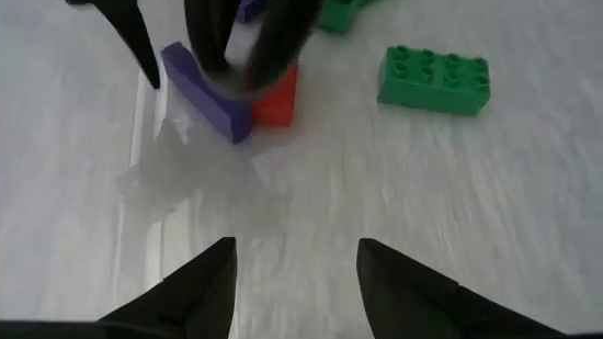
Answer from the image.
> If the picture were reflected across its vertical centre line, is the purple bar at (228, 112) then to the right or left of the green block at (435, 82)?
right
> If the green block at (435, 82) got shoved away from the red block at (272, 109), would it move to the right from the camera's view?
yes
